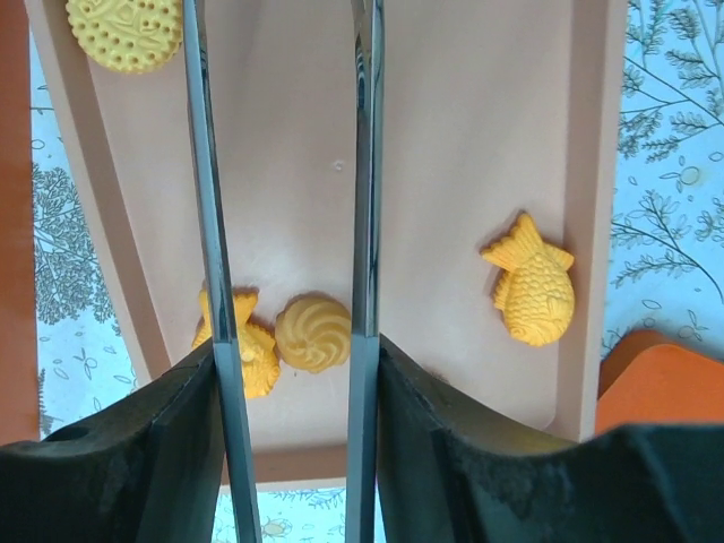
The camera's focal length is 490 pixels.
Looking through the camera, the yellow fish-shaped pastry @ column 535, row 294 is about 22.7 cm away.
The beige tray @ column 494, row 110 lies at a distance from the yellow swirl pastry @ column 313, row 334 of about 13.2 cm.
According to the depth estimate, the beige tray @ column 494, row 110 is 21.6 cm from the camera.
